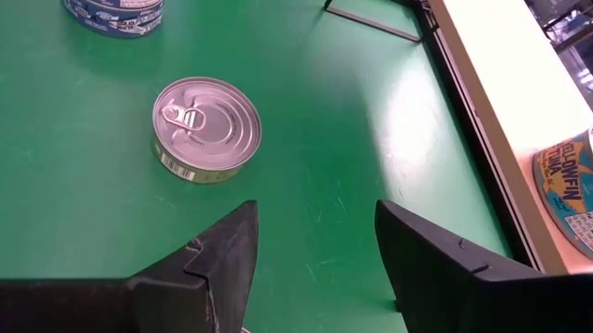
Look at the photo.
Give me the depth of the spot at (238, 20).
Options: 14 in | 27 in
14 in
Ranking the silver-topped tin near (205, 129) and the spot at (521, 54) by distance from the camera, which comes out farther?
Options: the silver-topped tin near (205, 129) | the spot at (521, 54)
the spot at (521, 54)
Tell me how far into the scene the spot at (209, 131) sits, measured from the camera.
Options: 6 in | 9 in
9 in
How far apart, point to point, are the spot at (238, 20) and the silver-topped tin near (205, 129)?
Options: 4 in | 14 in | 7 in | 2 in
7 in
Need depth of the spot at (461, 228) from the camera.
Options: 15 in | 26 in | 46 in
15 in
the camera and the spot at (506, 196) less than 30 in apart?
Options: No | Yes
Yes
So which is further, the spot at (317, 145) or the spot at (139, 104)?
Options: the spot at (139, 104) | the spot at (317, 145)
the spot at (317, 145)
